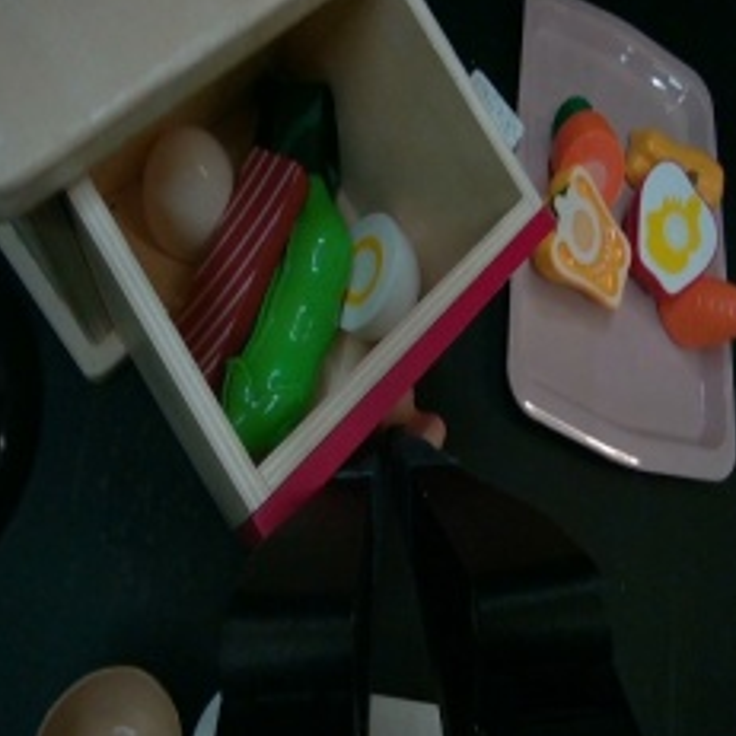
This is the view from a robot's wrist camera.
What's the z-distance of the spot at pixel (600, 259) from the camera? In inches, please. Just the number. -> 10.7
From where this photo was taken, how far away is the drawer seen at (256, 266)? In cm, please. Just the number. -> 17.6
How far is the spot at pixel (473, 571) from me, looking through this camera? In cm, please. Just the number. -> 7.6
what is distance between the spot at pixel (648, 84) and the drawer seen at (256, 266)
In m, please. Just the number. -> 0.325
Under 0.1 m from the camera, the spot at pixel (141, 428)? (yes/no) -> No
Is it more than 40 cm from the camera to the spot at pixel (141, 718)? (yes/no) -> No
